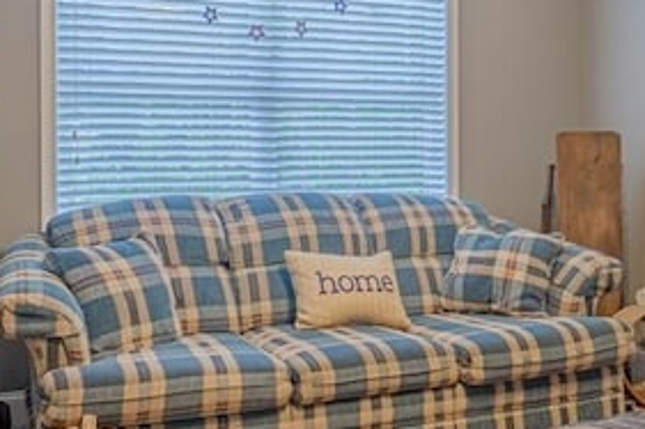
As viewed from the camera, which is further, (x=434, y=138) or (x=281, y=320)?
(x=434, y=138)

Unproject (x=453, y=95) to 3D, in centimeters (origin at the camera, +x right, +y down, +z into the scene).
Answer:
(66, -61, 423)

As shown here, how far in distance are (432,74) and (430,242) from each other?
96cm

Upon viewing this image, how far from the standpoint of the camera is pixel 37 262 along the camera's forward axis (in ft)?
9.53

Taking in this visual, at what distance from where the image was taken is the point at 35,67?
3.36 m

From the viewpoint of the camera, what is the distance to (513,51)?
4343 mm

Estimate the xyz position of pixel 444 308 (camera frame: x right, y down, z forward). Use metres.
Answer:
(0.51, 0.38, 3.60)

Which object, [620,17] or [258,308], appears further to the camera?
[620,17]

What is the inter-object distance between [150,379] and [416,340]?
0.93 meters

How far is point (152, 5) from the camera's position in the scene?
11.7ft

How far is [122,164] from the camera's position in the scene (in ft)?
11.8

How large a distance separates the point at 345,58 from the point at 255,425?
1.94 m

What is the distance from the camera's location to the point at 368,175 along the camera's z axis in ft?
13.5

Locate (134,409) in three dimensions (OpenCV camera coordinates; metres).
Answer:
(-0.55, 0.56, 2.53)

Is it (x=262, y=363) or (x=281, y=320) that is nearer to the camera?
(x=262, y=363)

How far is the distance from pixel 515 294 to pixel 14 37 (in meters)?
2.28

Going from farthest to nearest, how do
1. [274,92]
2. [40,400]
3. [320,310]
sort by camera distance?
[274,92] > [320,310] > [40,400]

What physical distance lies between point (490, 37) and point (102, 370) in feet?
8.86

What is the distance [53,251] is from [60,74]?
2.61 ft

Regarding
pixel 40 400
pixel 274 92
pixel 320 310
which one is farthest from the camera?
pixel 274 92

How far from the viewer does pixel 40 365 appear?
8.40 feet

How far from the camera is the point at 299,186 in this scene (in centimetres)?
398

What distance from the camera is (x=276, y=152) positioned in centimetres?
391
